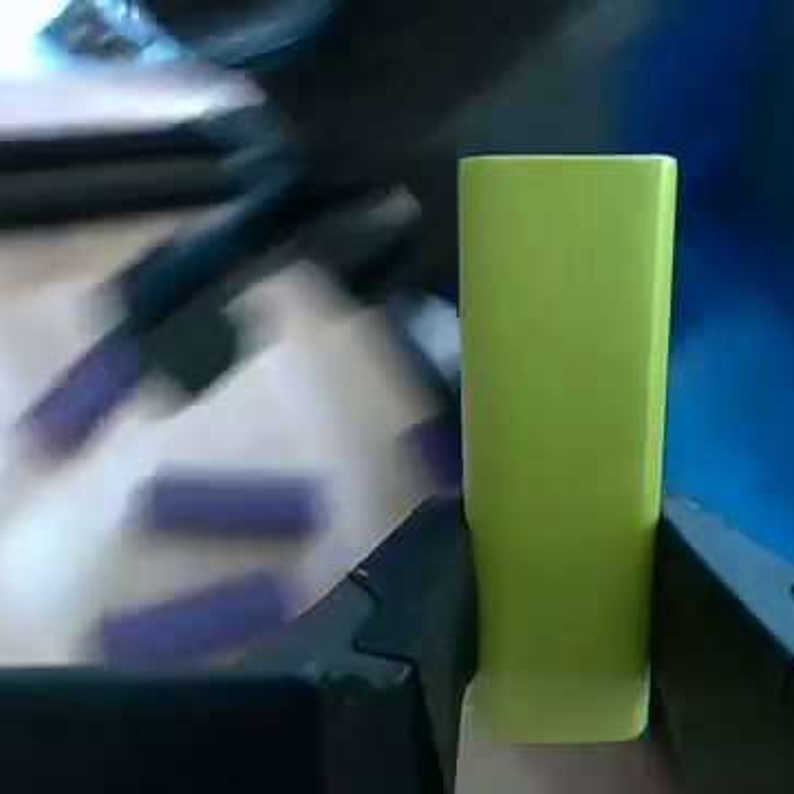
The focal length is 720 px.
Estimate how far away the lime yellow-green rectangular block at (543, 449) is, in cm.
8.9
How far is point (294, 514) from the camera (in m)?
0.291
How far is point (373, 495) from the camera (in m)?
0.311
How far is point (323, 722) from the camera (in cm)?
3.5
